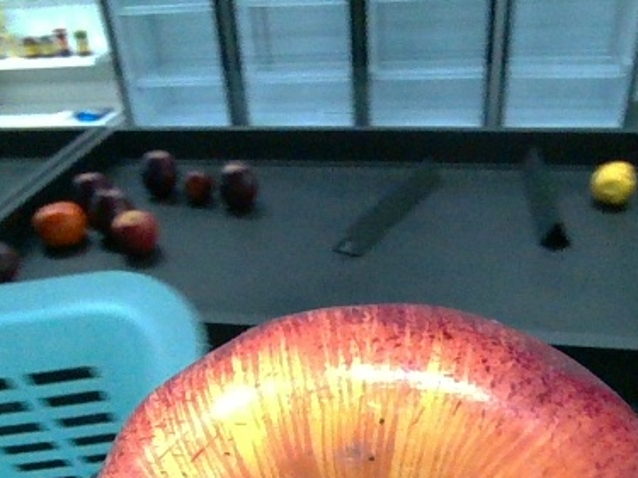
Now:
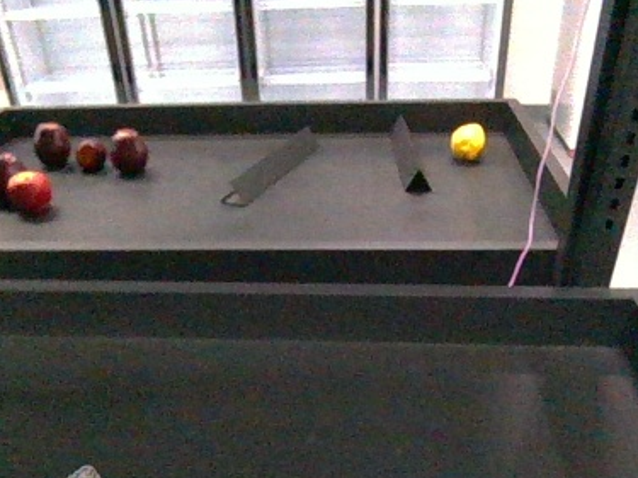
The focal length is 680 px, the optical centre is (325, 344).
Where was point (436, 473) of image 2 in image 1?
out of view
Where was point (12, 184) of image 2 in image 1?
[119, 224]
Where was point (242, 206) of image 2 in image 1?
[356, 256]
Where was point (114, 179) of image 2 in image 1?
[222, 213]
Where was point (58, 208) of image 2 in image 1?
[164, 249]
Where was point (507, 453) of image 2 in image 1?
out of view
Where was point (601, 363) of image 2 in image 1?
out of view
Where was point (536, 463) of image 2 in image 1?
out of view
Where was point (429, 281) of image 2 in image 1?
hidden
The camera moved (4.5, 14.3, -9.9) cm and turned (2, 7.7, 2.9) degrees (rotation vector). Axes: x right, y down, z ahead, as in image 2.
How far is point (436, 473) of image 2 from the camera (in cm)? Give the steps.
Match in image 1: out of view, so can't triangulate
Depth by eye ≈ 64.9 cm
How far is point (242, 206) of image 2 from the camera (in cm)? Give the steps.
Match in image 1: (356, 256)
Lens distortion: small
With the camera's turn undone = (356, 256) rotated by (-2, -7.7, -2.9) degrees = (261, 281)
Shift in y = 281 - 206 = 75 px
Pixels from centre = 281 - 344 = -63 px
Depth = (focal length * move down - pixels from centre * move ahead) / shift = (680 * 14.3 - (-63) * (-9.9)) / 75 = (9724 - 623.7) / 75 = 9100.3 / 75 = 121.3 cm
